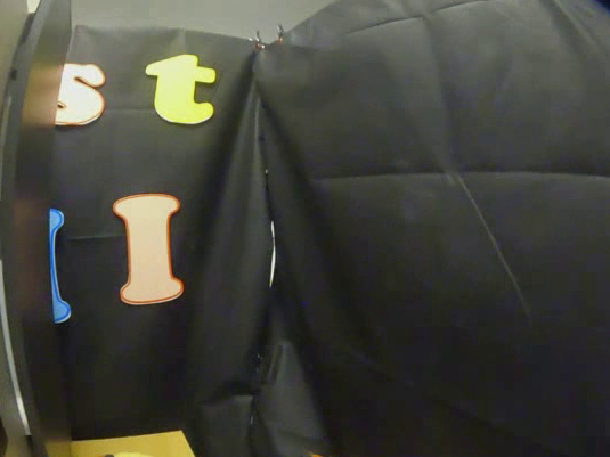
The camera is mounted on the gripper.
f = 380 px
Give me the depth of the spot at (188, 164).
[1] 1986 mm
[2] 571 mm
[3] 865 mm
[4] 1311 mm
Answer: 3
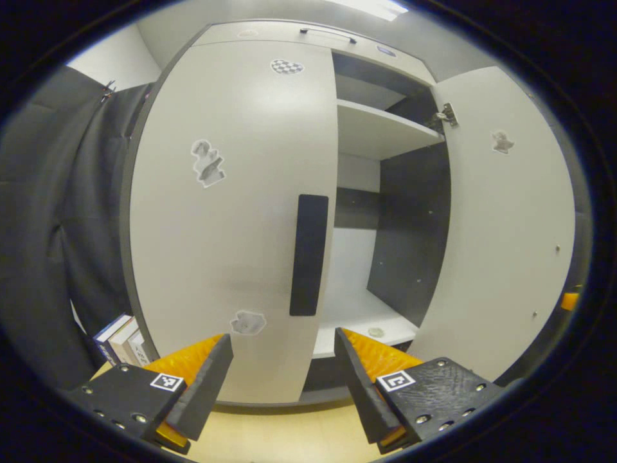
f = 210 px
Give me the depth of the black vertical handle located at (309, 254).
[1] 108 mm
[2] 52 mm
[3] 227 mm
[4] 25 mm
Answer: 3
